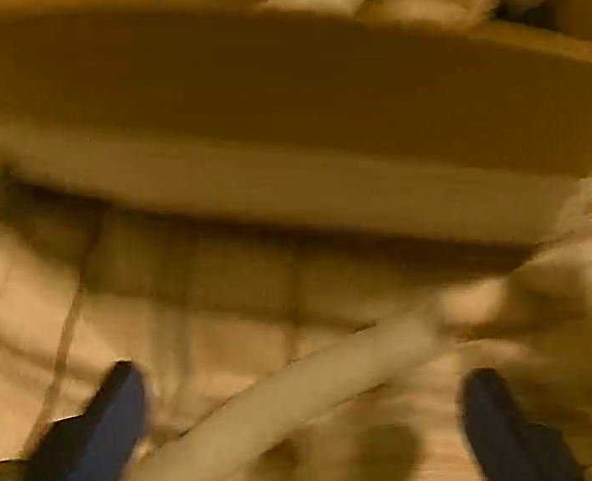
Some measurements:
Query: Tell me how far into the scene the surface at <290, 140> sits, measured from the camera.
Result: 5.2 inches
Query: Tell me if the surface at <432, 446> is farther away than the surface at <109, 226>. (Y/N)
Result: N
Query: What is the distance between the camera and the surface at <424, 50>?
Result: 4.0 inches
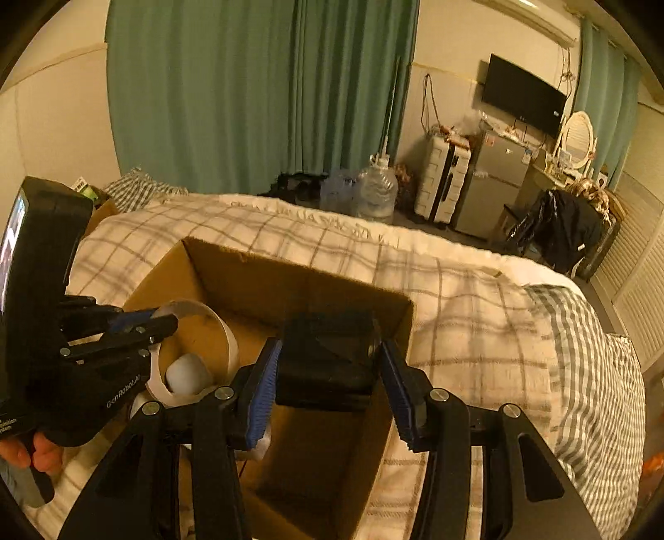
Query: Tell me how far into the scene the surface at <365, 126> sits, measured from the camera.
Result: 71.2 inches
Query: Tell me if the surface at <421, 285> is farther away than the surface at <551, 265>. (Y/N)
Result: N
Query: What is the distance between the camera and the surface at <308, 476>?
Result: 7.1 inches
